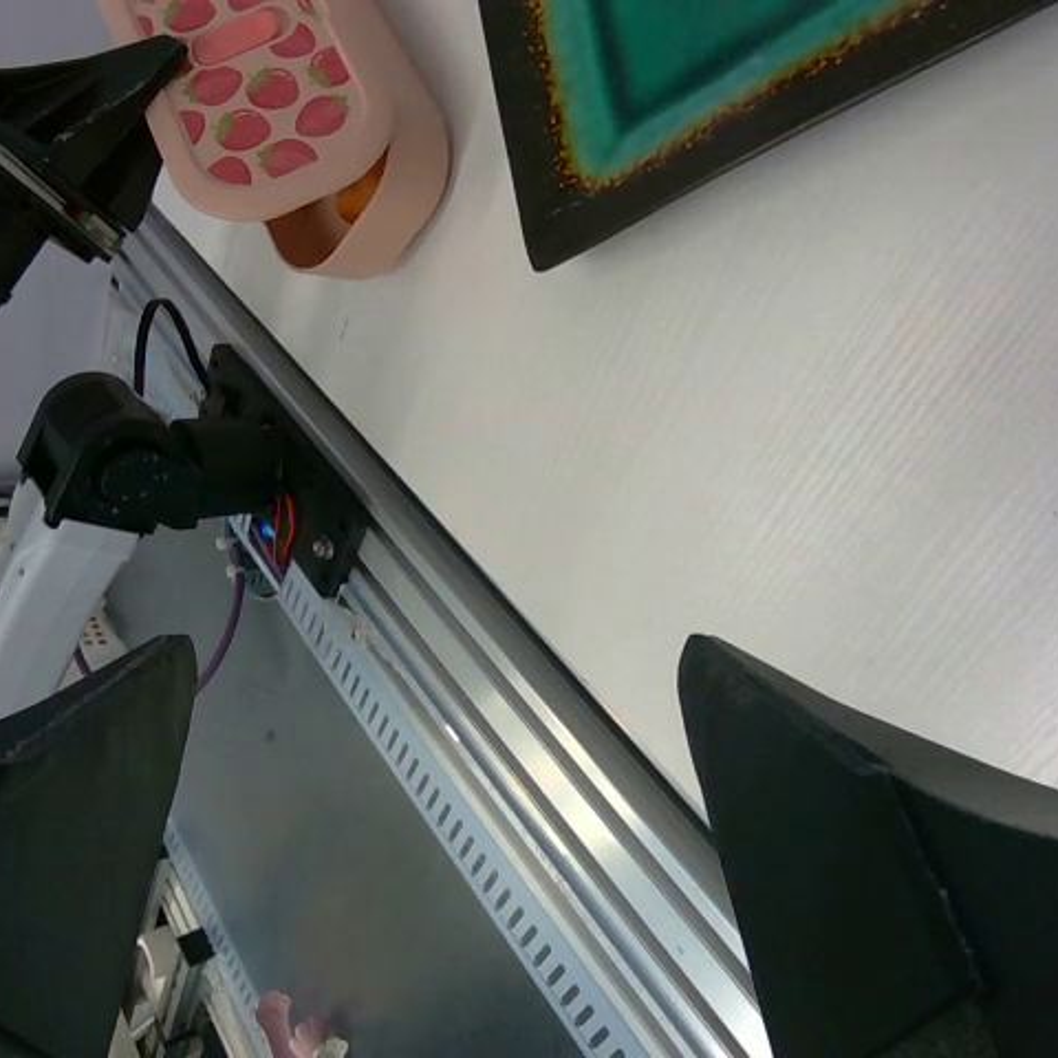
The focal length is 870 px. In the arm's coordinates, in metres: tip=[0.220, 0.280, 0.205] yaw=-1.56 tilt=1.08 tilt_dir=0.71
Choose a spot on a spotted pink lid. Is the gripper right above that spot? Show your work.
Spotted pink lid: pixel (272, 120)
Spot straight below the gripper: (909, 546)
Gap right in the image ~ -0.241 m
Gap up in the image ~ 0.175 m
Image right, in the arm's axes = (cos(yaw), sin(yaw)) = (cos(-1.56), sin(-1.56)) = (0.011, -1.000)
Image up, in the arm's axes = (-sin(yaw), cos(yaw)) = (1.000, 0.011)
Move = gap right * image right + gap up * image up = -0.241 * (0.011, -1.000) + 0.175 * (1.000, 0.011) = (0.172, 0.243) m
New position = tip + move = (0.220, 0.280) + (0.172, 0.243) = (0.392, 0.523) m
Length of the move = sqrt(0.172**2 + 0.243**2) = 0.298 m
Lined up (within 0.02 m)? 0.298 >= 0.02, so no
